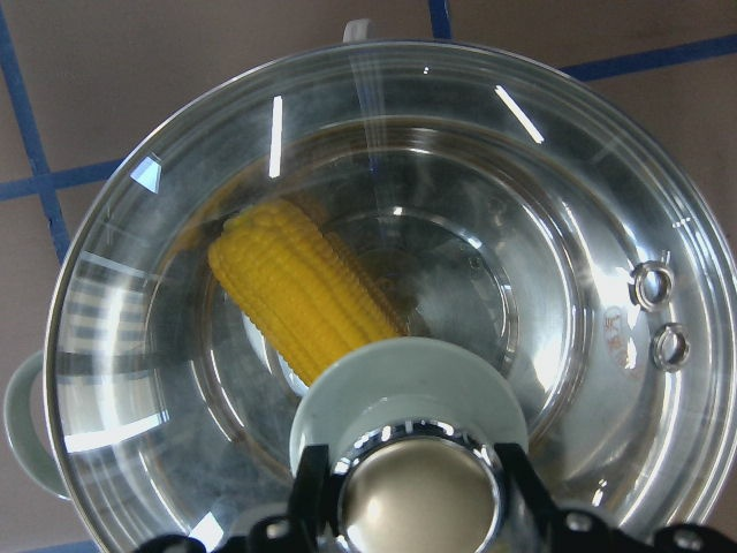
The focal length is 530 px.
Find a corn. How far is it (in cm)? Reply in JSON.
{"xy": [299, 295], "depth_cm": 22.3}
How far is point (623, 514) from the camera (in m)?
0.209
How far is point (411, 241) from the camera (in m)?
0.272
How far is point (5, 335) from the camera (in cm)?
32.5
